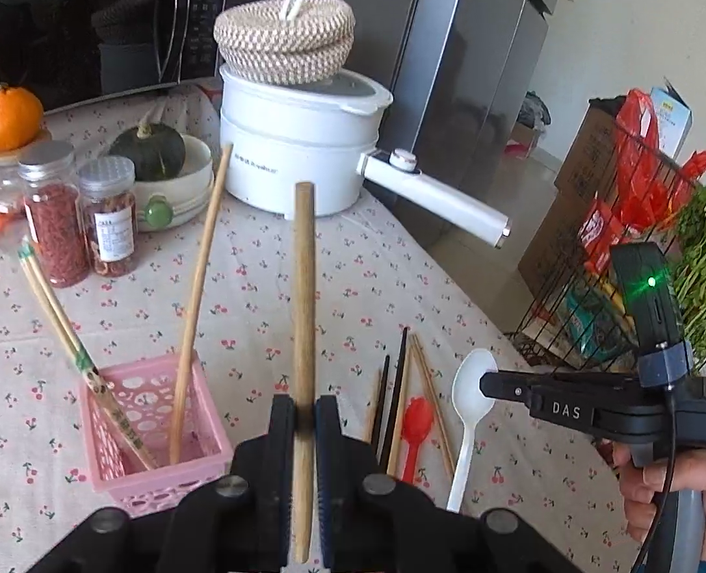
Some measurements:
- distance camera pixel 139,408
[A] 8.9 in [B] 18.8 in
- [A] 8.9 in
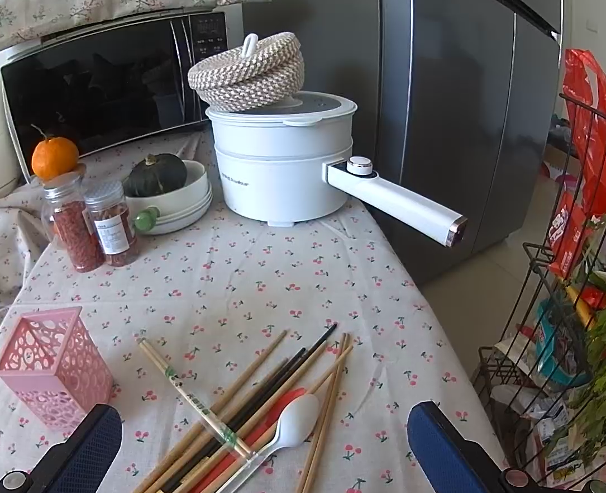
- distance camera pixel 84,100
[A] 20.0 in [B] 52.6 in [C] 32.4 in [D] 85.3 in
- [A] 20.0 in
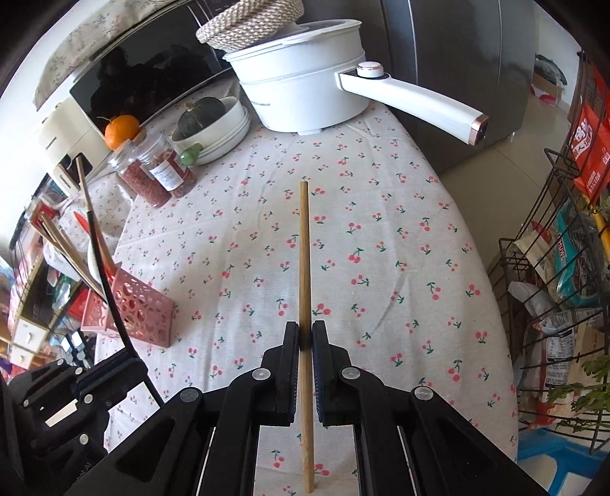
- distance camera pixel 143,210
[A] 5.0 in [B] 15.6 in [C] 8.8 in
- [B] 15.6 in
